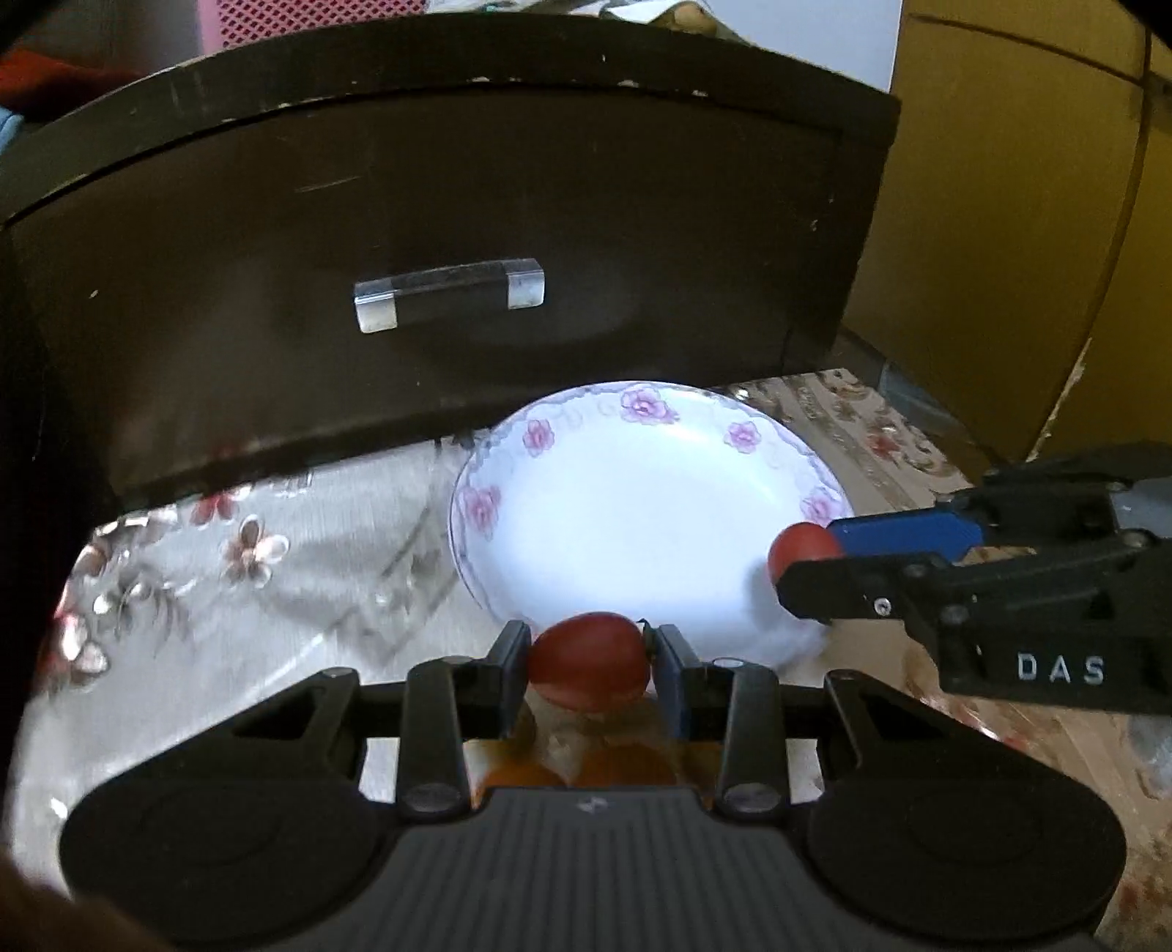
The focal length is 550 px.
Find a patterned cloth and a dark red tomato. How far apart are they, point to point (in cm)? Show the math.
Patterned cloth: at (193, 609), depth ~ 21.1 cm
Dark red tomato: at (587, 663), depth ~ 13.7 cm
Gap in the image plane ~ 19.2 cm
Depth gap = 21.1 - 13.7 = 7.4 cm
Distance = sqrt(gap in the image plane**2 + depth gap**2) = sqrt(19.2**2 + 7.4**2) = 20.6 cm
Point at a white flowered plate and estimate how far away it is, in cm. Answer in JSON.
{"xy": [636, 500], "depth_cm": 27.2}
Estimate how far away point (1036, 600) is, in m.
0.082
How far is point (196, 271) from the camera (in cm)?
18.4
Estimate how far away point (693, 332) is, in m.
0.318
